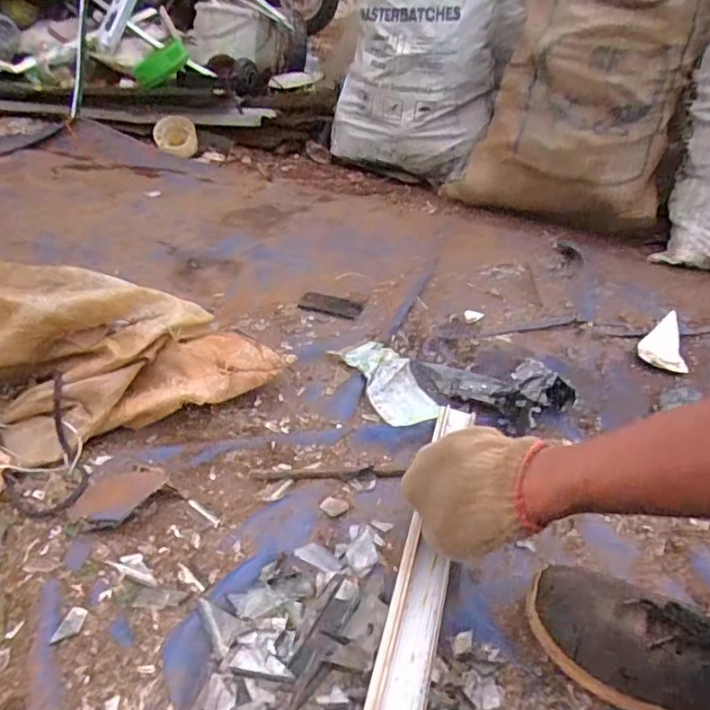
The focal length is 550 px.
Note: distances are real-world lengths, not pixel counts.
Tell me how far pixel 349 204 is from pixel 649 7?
0.648 metres

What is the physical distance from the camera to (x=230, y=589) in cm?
46.0

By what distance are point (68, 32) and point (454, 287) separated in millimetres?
1405

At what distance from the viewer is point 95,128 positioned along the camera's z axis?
1313 mm

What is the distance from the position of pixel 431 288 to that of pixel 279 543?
22.88 inches

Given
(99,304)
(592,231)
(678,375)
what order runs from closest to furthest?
(99,304) → (678,375) → (592,231)

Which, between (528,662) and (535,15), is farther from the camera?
(535,15)

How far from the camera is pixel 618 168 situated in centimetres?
114.7

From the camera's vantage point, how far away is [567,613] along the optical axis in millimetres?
448

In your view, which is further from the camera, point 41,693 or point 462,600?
point 462,600

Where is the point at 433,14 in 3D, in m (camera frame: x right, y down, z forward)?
(0.169, -0.736, 1.216)

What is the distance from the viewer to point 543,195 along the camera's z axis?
3.980 feet

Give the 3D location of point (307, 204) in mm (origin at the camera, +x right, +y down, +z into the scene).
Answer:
(-103, -326, 1201)

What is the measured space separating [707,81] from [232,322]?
1.013m

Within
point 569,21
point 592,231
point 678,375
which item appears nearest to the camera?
point 678,375

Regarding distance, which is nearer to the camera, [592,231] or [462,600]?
[462,600]

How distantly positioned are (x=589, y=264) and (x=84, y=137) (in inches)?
46.10

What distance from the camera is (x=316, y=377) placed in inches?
28.69

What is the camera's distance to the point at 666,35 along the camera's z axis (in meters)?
1.051

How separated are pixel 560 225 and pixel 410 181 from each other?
1.283ft

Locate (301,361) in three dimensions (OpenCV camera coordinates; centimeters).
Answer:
(-7.3, 0.9, 75.1)

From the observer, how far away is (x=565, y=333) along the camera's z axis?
89.7 centimetres

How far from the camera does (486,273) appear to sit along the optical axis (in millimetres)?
1035
